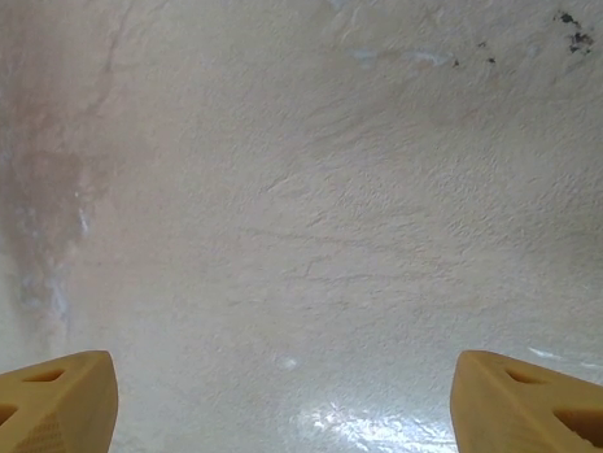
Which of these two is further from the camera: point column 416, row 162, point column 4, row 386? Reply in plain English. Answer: Comparing point column 4, row 386 and point column 416, row 162, the more distant object is point column 416, row 162.
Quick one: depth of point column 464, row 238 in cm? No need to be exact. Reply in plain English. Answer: Point column 464, row 238 sits 13cm from the camera.
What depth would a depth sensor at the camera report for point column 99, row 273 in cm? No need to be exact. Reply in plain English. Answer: The distance between the lens and point column 99, row 273 is 21cm.
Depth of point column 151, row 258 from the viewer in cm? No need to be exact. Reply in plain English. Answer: The estimated depth of point column 151, row 258 from the camera is 19cm.
